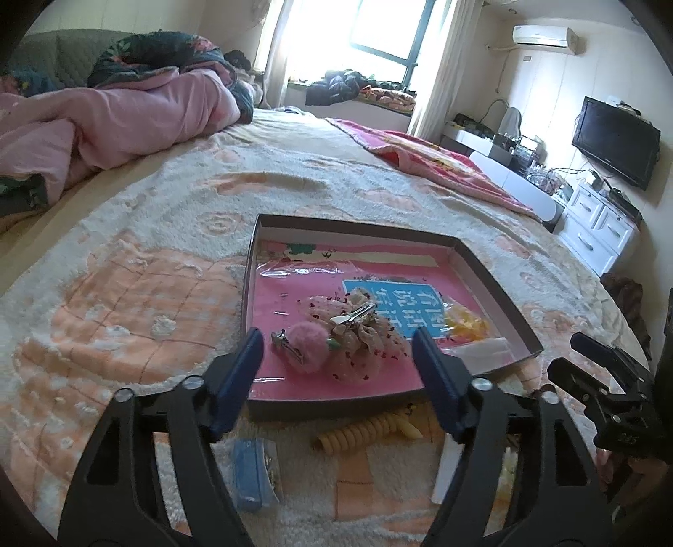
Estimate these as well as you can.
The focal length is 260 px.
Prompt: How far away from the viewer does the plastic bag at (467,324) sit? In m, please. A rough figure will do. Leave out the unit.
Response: 0.25

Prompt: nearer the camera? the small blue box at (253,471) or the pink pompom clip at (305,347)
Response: small blue box

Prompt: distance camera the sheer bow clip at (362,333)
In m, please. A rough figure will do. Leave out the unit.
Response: 0.20

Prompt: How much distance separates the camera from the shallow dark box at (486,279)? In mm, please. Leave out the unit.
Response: 316

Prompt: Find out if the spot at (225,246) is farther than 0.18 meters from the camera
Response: yes

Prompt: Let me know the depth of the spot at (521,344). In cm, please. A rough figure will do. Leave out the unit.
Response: 24

